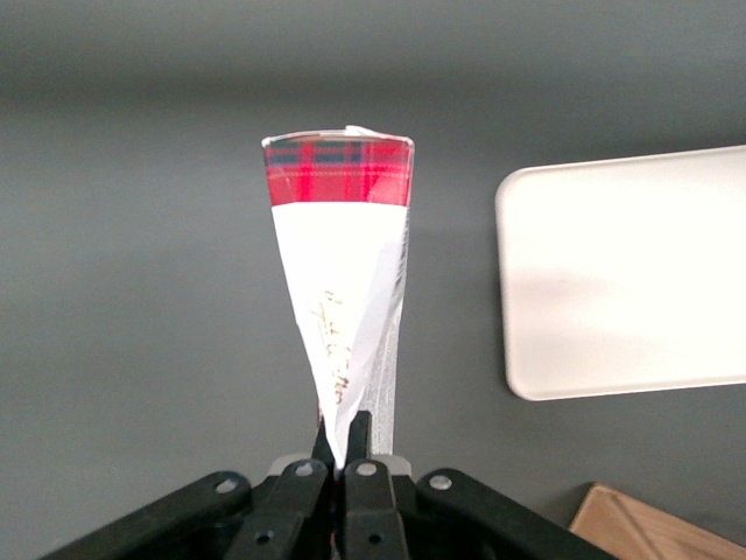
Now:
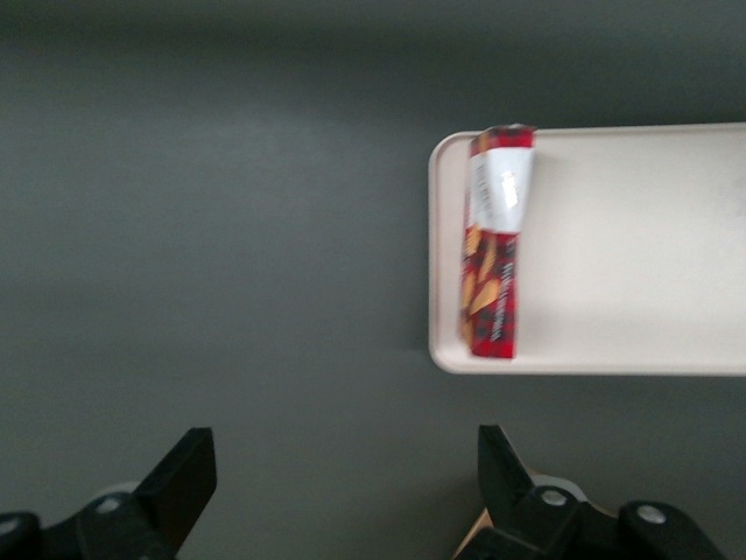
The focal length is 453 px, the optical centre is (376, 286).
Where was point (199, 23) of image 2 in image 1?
[251, 75]
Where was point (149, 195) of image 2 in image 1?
[209, 251]
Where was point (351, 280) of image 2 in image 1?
[422, 319]
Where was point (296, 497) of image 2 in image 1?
hidden
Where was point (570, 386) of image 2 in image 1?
[644, 403]
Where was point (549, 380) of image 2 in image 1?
[623, 399]
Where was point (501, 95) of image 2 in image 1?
[562, 126]
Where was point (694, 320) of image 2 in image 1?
out of view
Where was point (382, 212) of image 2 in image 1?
[450, 251]
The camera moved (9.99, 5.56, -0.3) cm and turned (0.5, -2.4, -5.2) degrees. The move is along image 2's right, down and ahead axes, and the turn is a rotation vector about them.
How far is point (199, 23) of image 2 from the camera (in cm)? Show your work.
Same point in image 1: (251, 75)
Lens distortion: small
Without the rotation = (251, 75) rotated by (-0.5, 2.4, 5.2) degrees = (291, 72)
Shift in x = 291 - 199 = 92 px
Pixels from centre = 291 - 376 = -85 px
Depth = (focal length · move right - pixels from centre · move ahead) / shift = (453 · 9.99 - (-85) · (-0.3)) / 92 = (4525.47 - 25.5) / 92 = 4499.97 / 92 = 48.9 cm
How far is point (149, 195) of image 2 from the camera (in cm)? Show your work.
Same point in image 1: (209, 251)
Lens distortion: small
Without the rotation = (209, 251) rotated by (-0.5, 2.4, 5.2) degrees = (234, 242)
Shift in x = 234 - 149 = 85 px
Pixels from centre = 234 - 376 = -142 px
Depth = (focal length · move right - pixels from centre · move ahead) / shift = (453 · 9.99 - (-142) · (-0.3)) / 85 = (4525.47 - 42.6) / 85 = 4482.87 / 85 = 52.7 cm
